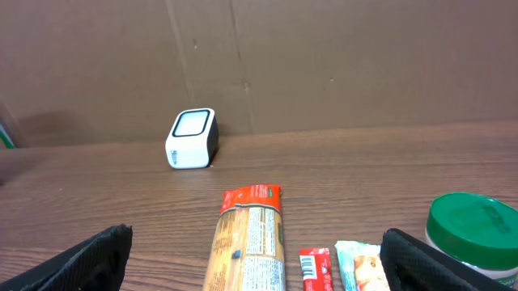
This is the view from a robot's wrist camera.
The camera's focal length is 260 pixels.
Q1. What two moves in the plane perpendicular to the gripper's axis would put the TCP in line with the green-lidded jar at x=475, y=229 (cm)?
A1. Right by 17.3 centimetres, down by 7.6 centimetres

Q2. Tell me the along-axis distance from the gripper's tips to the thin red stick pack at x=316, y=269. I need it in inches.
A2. 4.9 inches

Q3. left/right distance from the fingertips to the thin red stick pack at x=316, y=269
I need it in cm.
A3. Right by 6.2 centimetres

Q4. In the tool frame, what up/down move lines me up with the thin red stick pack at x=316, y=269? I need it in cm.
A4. Down by 16.3 centimetres

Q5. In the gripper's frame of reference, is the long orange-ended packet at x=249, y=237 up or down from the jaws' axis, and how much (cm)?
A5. Down by 14.9 centimetres

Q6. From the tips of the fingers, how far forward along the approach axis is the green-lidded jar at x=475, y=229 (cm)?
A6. 9.0 centimetres

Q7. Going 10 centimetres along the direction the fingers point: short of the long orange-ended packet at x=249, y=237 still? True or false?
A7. True

